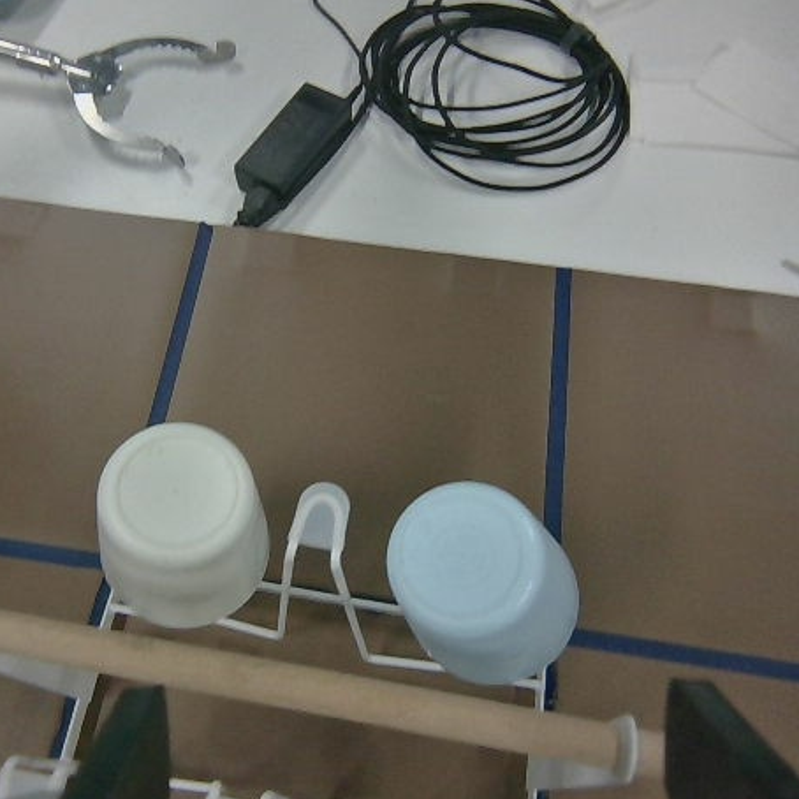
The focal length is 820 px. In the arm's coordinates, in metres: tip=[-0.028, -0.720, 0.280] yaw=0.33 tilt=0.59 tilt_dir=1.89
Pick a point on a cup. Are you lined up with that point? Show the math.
Cup: at (483, 583)
Spot straight below the gripper: (383, 783)
Error right in the picture ≈ 0.035 m
Error up in the picture ≈ 0.057 m
Picture right, in the arm's axes = (cos(yaw), sin(yaw)) = (cos(0.33), sin(0.33)) = (0.946, 0.324)
Picture up, in the arm's axes = (-sin(yaw), cos(yaw)) = (-0.324, 0.946)
Move = error right × picture right + error up × picture up = 0.035 × (0.946, 0.324) + 0.057 × (-0.324, 0.946) = (0.015, 0.065) m
Goal = tip + move = (-0.028, -0.720) + (0.015, 0.065) = (-0.013, -0.655) m
Length of the move = √(0.015² + 0.065²) = 0.067 m
Lined up (within 0.02 m)? 0.067 ≥ 0.02, so no
